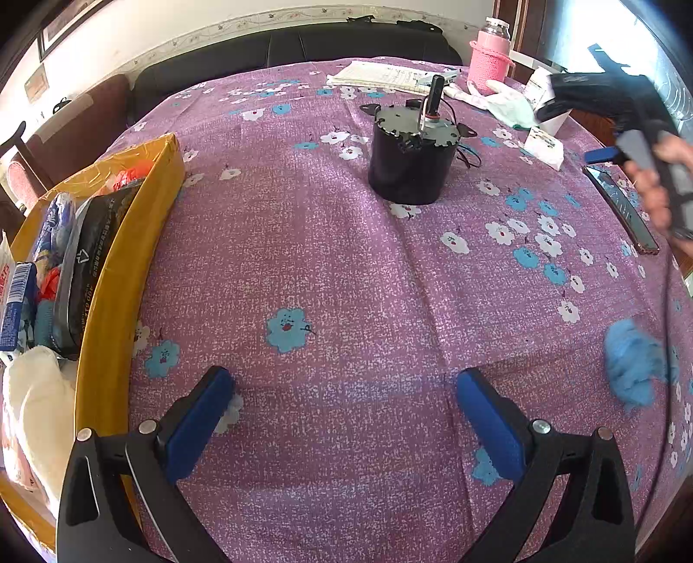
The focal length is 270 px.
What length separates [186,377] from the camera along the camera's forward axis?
10.8 centimetres

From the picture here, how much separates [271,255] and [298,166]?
9.1 cm

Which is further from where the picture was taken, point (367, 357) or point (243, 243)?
point (243, 243)

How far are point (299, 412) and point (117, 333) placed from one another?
0.330 ft

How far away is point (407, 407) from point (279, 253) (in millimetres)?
104

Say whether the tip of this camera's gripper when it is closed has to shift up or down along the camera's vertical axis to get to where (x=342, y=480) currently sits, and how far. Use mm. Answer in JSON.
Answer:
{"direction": "down", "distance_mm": 41}

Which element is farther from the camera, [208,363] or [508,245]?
[508,245]

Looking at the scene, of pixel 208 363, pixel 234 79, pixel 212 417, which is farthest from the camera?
pixel 234 79

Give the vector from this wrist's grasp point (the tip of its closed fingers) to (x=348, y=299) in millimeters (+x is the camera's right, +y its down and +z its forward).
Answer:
(2, -31, 1)

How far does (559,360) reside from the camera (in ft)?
0.363

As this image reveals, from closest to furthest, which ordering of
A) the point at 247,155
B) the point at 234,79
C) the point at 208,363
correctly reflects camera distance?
the point at 208,363 → the point at 247,155 → the point at 234,79

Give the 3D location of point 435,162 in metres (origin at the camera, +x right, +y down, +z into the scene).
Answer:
(0.055, -0.078, 0.142)

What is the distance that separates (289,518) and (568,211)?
311 millimetres

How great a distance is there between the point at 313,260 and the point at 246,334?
0.053 metres

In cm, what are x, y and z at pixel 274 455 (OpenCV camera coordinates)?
(-2.9, 6.8, 9.2)

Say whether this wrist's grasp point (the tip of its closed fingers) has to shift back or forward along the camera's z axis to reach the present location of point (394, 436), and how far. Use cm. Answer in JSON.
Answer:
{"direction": "back", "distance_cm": 3.3}

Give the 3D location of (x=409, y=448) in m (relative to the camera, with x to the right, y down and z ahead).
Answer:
(0.026, 0.065, 0.095)

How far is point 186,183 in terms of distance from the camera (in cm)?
19.1

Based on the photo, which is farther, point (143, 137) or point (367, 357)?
point (143, 137)

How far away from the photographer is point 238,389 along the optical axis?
10.7 cm

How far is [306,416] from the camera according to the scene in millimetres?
102

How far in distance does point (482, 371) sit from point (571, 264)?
0.128 meters

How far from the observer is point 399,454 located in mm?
93

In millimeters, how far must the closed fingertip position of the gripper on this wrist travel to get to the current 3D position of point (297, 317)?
32

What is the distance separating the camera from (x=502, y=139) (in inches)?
9.62

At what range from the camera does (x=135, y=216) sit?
0.119 m

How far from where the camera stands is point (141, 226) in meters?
0.126
